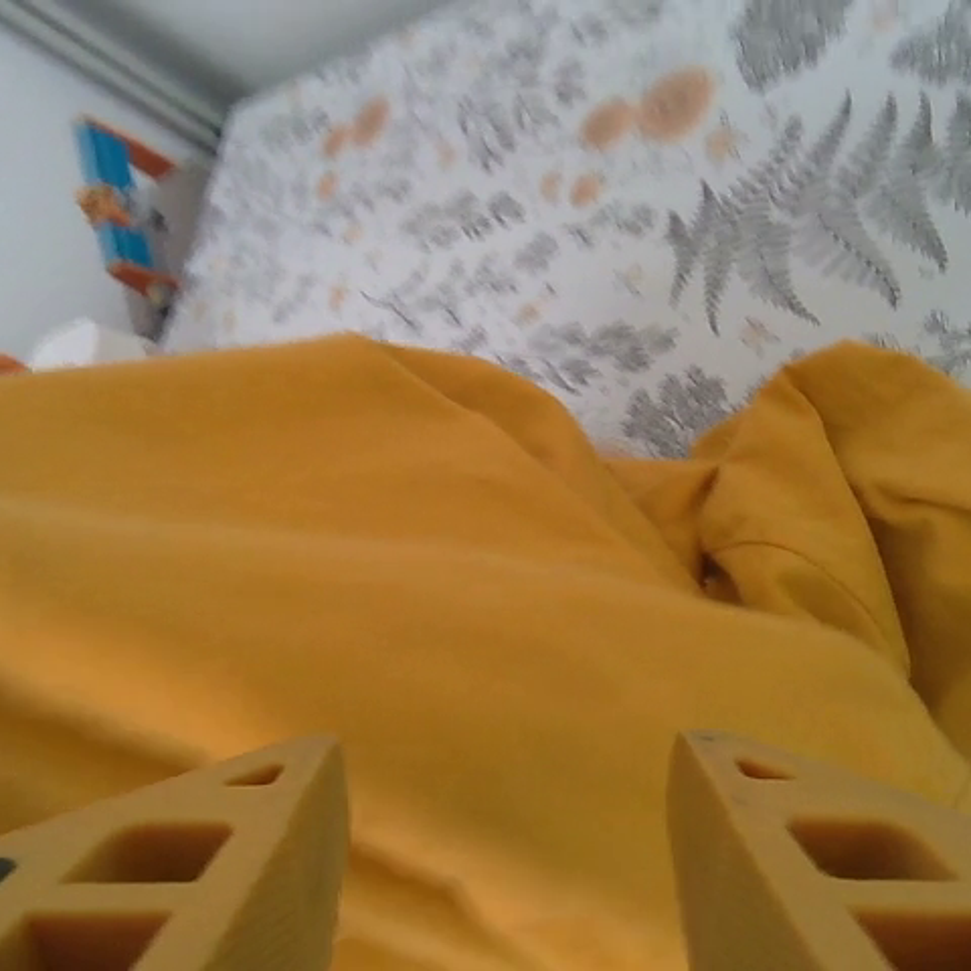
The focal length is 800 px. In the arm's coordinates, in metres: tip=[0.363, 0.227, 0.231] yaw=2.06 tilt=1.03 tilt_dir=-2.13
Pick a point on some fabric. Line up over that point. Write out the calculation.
Fabric: at (638, 203)
Spot straight below the gripper: (945, 787)
Error right in the image ≈ -0.084 m
Error up in the image ≈ 0.269 m
Image right, in the arm's axes = (cos(yaw), sin(yaw)) = (cos(2.06), sin(2.06)) = (-0.470, 0.883)
Image up, in the arm's axes = (-sin(yaw), cos(yaw)) = (-0.883, -0.470)
Move = error right × image right + error up × image up = -0.084 × (-0.470, 0.883) + 0.269 × (-0.883, -0.470) = (-0.198, -0.201) m
Target = tip + move = (0.363, 0.227) + (-0.198, -0.201) = (0.165, 0.026) m
Distance to move = √((-0.198)² + (-0.201)²) = 0.282 m
Lined up before moving (within 0.02 m)? 0.282 ≥ 0.02, so no
